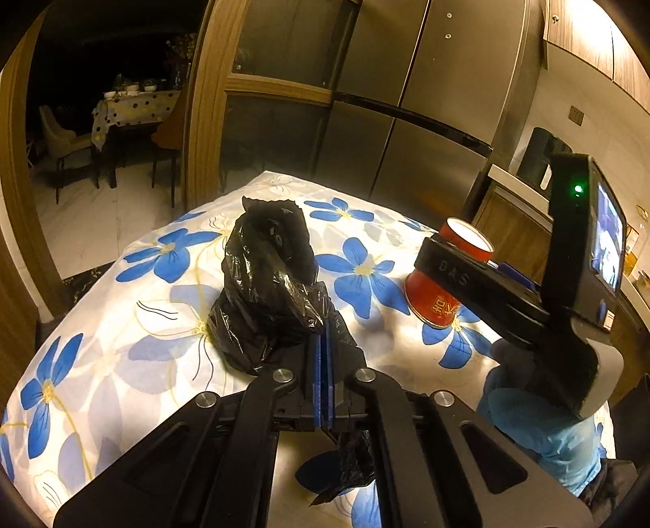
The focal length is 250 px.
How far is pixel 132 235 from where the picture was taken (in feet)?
3.599

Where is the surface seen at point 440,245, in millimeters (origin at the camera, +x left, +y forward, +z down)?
(-67, 132, -12)

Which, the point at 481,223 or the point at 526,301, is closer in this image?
the point at 526,301

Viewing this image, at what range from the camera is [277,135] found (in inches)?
39.31

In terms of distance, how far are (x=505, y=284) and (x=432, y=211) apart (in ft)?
2.613

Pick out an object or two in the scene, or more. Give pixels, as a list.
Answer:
- spotted-cloth table (130, 109)

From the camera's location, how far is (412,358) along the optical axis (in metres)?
0.180

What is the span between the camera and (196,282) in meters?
0.175

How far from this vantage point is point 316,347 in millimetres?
96

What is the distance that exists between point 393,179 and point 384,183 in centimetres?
4.2

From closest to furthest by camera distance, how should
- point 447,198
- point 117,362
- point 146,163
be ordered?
point 117,362 → point 447,198 → point 146,163

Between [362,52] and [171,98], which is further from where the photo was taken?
[171,98]

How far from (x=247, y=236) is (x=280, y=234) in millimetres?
17

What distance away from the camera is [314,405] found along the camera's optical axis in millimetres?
69

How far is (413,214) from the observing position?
2.844 feet

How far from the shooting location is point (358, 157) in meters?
0.957

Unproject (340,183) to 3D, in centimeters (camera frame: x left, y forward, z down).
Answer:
(-7.5, 107.1, -36.7)

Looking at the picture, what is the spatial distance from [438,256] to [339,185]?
3.335 ft
